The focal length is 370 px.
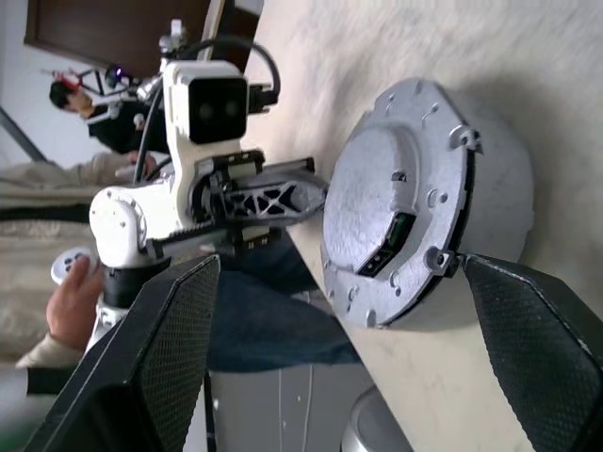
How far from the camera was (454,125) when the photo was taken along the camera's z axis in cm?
11.5

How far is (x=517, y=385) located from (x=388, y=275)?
0.060 metres

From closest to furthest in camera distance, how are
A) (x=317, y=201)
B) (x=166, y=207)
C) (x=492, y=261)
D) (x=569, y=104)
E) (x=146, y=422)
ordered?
(x=146, y=422) → (x=492, y=261) → (x=569, y=104) → (x=317, y=201) → (x=166, y=207)

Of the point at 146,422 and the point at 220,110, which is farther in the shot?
the point at 220,110

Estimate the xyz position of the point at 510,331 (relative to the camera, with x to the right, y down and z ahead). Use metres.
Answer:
(0.045, 0.022, 0.078)

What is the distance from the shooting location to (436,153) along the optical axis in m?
0.120

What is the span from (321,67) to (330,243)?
197 millimetres

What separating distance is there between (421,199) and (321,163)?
0.165 m

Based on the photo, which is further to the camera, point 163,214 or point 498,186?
point 163,214

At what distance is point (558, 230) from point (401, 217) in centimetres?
4.7

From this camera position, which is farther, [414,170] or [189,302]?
[414,170]

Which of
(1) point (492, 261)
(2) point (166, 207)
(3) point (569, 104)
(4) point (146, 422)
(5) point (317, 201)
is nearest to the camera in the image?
(4) point (146, 422)

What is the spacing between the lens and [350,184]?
15.5cm

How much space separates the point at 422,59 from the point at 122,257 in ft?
0.809

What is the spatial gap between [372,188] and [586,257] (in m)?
0.068

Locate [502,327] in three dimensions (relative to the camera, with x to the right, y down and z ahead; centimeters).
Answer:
(4.5, 2.2, 8.1)

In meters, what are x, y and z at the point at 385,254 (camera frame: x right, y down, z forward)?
(0.031, 0.010, 0.128)

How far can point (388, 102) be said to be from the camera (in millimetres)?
154

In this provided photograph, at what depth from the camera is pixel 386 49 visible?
0.726ft

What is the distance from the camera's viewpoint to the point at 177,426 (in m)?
0.067

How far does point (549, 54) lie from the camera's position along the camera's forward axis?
0.403 feet

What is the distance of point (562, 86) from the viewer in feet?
0.386

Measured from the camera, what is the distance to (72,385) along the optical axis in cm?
5.7
